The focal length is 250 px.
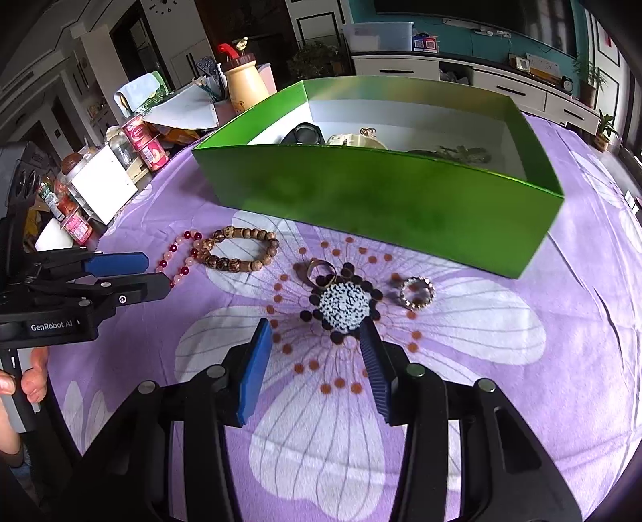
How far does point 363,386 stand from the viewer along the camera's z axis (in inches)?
4.69

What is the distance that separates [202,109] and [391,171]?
1.481ft

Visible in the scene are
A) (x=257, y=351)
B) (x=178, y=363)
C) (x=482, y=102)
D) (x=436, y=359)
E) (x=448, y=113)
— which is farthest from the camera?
(x=448, y=113)

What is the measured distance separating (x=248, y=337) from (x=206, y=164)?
15.5 cm

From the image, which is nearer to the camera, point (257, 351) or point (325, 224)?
point (257, 351)

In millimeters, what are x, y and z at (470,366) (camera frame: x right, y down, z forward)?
(85, 58, 109)

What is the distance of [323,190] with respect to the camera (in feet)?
0.525

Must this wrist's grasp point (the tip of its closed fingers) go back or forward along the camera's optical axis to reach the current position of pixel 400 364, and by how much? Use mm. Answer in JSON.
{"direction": "back", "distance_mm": 48}

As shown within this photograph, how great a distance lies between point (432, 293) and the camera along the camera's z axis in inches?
5.44

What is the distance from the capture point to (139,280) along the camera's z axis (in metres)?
0.129

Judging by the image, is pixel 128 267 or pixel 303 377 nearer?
pixel 303 377

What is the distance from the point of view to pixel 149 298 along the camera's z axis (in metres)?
0.136

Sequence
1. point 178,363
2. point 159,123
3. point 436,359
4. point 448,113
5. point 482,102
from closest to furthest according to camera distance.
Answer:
1. point 436,359
2. point 178,363
3. point 482,102
4. point 448,113
5. point 159,123

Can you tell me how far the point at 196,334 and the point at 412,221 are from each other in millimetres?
166

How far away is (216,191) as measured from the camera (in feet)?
0.742

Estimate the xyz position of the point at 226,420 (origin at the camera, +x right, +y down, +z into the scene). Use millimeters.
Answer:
(-29, 51, 64)

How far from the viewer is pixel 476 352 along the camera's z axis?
0.370 ft

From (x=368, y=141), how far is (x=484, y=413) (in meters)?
0.237

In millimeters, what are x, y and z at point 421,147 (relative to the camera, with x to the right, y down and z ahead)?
(117, -128, 238)

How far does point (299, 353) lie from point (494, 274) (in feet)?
0.457

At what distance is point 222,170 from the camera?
0.631ft

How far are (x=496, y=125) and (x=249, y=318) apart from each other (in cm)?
32.8

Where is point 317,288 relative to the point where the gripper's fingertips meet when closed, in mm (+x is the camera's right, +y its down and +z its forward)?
(-1, -18, 34)

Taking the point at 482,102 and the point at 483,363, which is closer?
the point at 483,363

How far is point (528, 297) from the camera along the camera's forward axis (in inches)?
4.72

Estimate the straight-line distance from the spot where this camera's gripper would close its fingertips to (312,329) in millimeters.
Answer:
18

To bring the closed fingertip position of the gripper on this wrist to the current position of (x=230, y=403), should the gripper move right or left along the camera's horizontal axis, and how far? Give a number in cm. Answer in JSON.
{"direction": "left", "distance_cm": 2.9}
